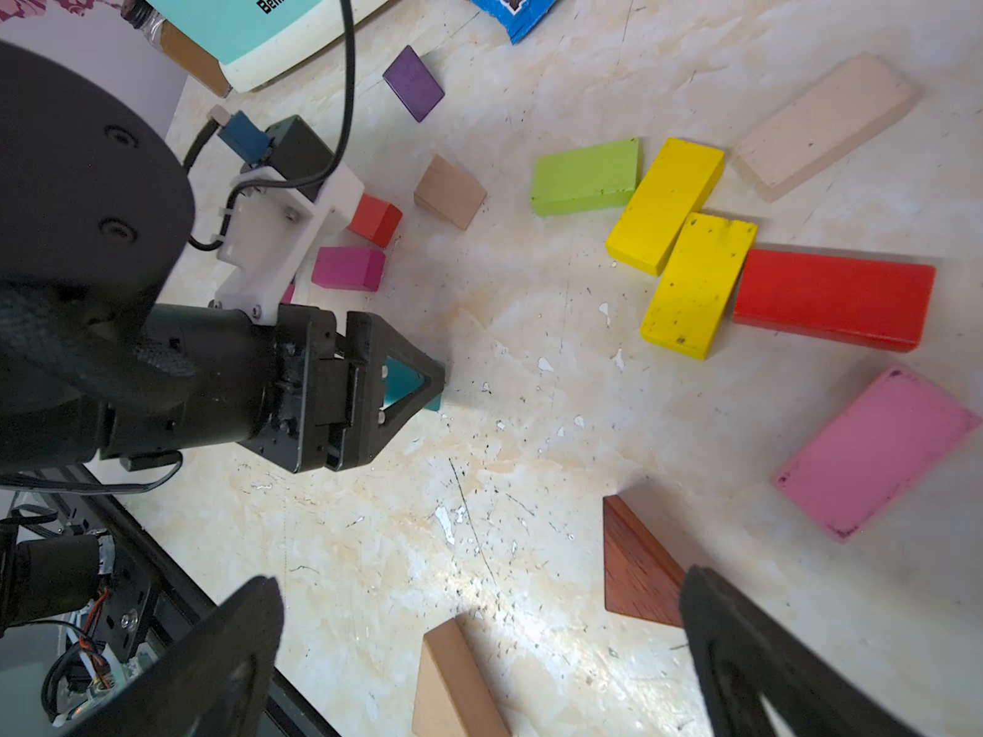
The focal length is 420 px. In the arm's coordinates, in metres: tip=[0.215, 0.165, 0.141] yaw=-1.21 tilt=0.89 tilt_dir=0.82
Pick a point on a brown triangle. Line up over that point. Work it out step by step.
Brown triangle: at (635, 568)
Where the gripper would land: (594, 551)
Offset right in the picture ≈ 0.015 m
Offset up in the picture ≈ -0.005 m
Picture right, in the arm's axes = (cos(yaw), sin(yaw)) = (cos(-1.21), sin(-1.21)) = (0.353, -0.936)
Picture up, in the arm's axes = (-sin(yaw), cos(yaw)) = (0.936, 0.353)
Move = offset right × picture right + offset up × picture up = 0.015 × (0.353, -0.936) + (-0.005) × (0.936, 0.353) = (0.001, -0.016) m
Goal = tip + move = (0.215, 0.165) + (0.001, -0.016) = (0.216, 0.149) m
Distance to move = √(0.001² + (-0.016)²) = 0.016 m
Lined up before moving (within 0.02 m)? 0.016 < 0.02, so yes
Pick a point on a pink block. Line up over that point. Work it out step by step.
Pink block: at (876, 450)
Where the gripper would land: (594, 551)
Offset right in the picture ≈ 0.101 m
Offset up in the picture ≈ 0.037 m
Picture right, in the arm's axes = (cos(yaw), sin(yaw)) = (cos(-1.21), sin(-1.21)) = (0.353, -0.936)
Picture up, in the arm's axes = (-sin(yaw), cos(yaw)) = (0.936, 0.353)
Move = offset right × picture right + offset up × picture up = 0.101 × (0.353, -0.936) + 0.037 × (0.936, 0.353) = (0.070, -0.081) m
Goal = tip + move = (0.215, 0.165) + (0.070, -0.081) = (0.285, 0.084) m
Distance to move = √(0.070² + (-0.081)²) = 0.107 m
Lined up before moving (within 0.02 m)? 0.107 ≥ 0.02, so no
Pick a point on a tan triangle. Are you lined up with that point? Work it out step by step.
Tan triangle: at (452, 688)
Where the gripper would land: (594, 551)
Offset right in the picture ≈ -0.075 m
Offset up in the picture ≈ -0.060 m
Picture right, in the arm's axes = (cos(yaw), sin(yaw)) = (cos(-1.21), sin(-1.21)) = (0.353, -0.936)
Picture up, in the arm's axes = (-sin(yaw), cos(yaw)) = (0.936, 0.353)
Move = offset right × picture right + offset up × picture up = -0.075 × (0.353, -0.936) + (-0.060) × (0.936, 0.353) = (-0.083, 0.049) m
Goal = tip + move = (0.215, 0.165) + (-0.083, 0.049) = (0.132, 0.214) m
Distance to move = √((-0.083)² + 0.049²) = 0.096 m
Lined up (within 0.02 m)? 0.096 ≥ 0.02, so no
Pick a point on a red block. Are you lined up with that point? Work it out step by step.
Red block: at (832, 299)
Where the gripper would land: (594, 551)
Offset right in the picture ≈ 0.100 m
Offset up in the picture ≈ 0.093 m
Picture right, in the arm's axes = (cos(yaw), sin(yaw)) = (cos(-1.21), sin(-1.21)) = (0.353, -0.936)
Picture up, in the arm's axes = (-sin(yaw), cos(yaw)) = (0.936, 0.353)
Move = offset right × picture right + offset up × picture up = 0.100 × (0.353, -0.936) + 0.093 × (0.936, 0.353) = (0.122, -0.061) m
Goal = tip + move = (0.215, 0.165) + (0.122, -0.061) = (0.337, 0.104) m
Distance to move = √(0.122² + (-0.061)²) = 0.136 m
Lined up (within 0.02 m)? 0.136 ≥ 0.02, so no
